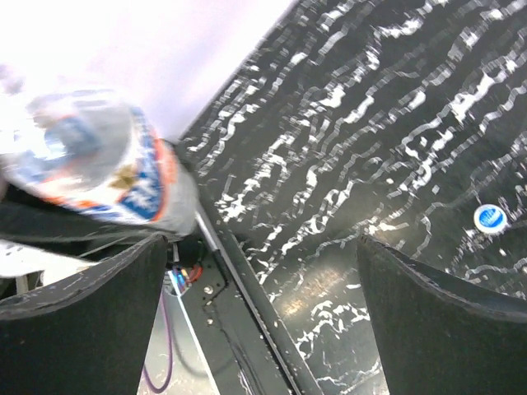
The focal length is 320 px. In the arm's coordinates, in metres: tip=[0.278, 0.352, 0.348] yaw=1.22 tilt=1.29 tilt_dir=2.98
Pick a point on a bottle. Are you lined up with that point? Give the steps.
Bottle: at (81, 148)
Going straight down, the gripper lands at: (409, 292)
Offset right in the picture ≈ -0.062 m
Offset up in the picture ≈ 0.042 m
Picture right, in the arm's axes = (cos(yaw), sin(yaw)) = (cos(1.22), sin(1.22)) = (0.344, 0.939)
Picture up, in the arm's axes = (-sin(yaw), cos(yaw)) = (-0.939, 0.344)
Move = offset right * picture right + offset up * picture up = -0.062 * (0.344, 0.939) + 0.042 * (-0.939, 0.344) = (-0.061, -0.044) m
New position = tip + move = (0.278, 0.352) + (-0.061, -0.044) = (0.217, 0.308) m
Distance to move = sqrt((-0.061)^2 + (-0.044)^2) = 0.075 m
Lined up (within 0.02 m)? 0.075 >= 0.02, so no
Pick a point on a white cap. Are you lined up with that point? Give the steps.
White cap: at (489, 216)
Going straight down, the gripper lands at: (409, 292)
Offset right in the picture ≈ 0.103 m
Offset up in the picture ≈ 0.079 m
Picture right, in the arm's axes = (cos(yaw), sin(yaw)) = (cos(1.22), sin(1.22)) = (0.344, 0.939)
Picture up, in the arm's axes = (-sin(yaw), cos(yaw)) = (-0.939, 0.344)
Move = offset right * picture right + offset up * picture up = 0.103 * (0.344, 0.939) + 0.079 * (-0.939, 0.344) = (-0.039, 0.124) m
New position = tip + move = (0.278, 0.352) + (-0.039, 0.124) = (0.239, 0.476) m
Distance to move = sqrt((-0.039)^2 + 0.124^2) = 0.130 m
Lined up (within 0.02 m)? 0.130 >= 0.02, so no
